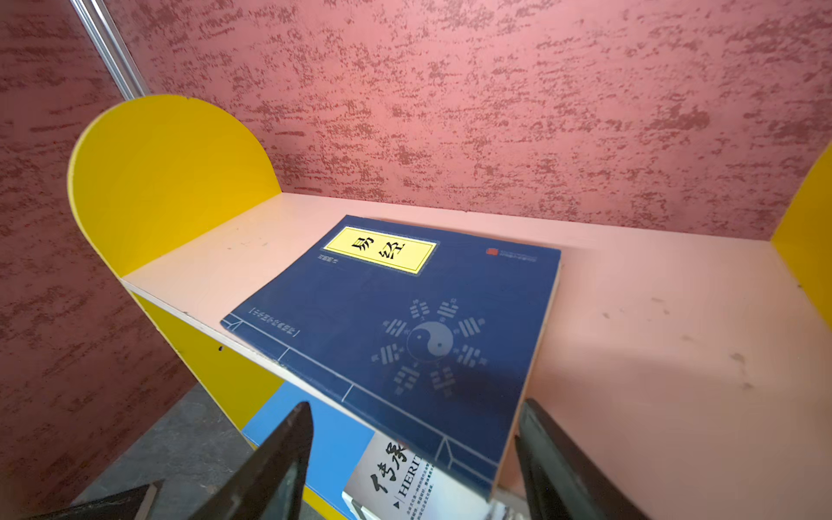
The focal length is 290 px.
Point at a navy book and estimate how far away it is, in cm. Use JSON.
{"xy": [403, 316], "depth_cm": 16.6}
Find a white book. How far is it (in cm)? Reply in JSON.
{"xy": [397, 488], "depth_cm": 28.3}
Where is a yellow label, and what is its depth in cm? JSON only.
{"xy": [403, 253], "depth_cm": 21.1}
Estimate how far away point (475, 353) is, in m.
0.14
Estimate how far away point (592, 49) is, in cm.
26.0
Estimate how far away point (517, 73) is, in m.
0.29
